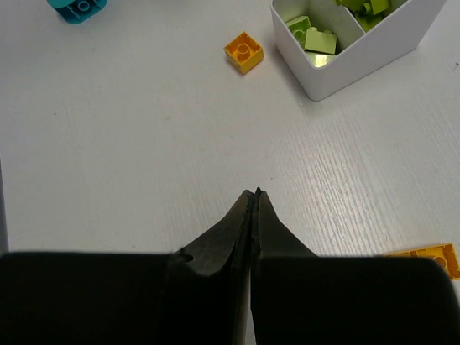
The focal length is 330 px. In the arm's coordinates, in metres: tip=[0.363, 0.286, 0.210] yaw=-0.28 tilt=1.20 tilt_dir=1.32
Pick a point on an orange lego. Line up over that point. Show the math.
Orange lego: at (245, 52)
Spot straight below the gripper: (273, 236)
Error right in the picture ≈ -0.034 m
Error up in the picture ≈ 0.205 m
Picture right, in the arm's axes = (cos(yaw), sin(yaw)) = (cos(-0.28), sin(-0.28)) = (0.961, -0.276)
Picture up, in the arm's axes = (-sin(yaw), cos(yaw)) = (0.276, 0.961)
Move = error right × picture right + error up × picture up = -0.034 × (0.961, -0.276) + 0.205 × (0.276, 0.961) = (0.024, 0.206) m
Target = tip + move = (0.363, 0.286) + (0.024, 0.206) = (0.387, 0.492) m
Distance to move = √(0.024² + 0.206²) = 0.207 m
Lined up to begin with (within 0.02 m)? 0.207 ≥ 0.02, so no
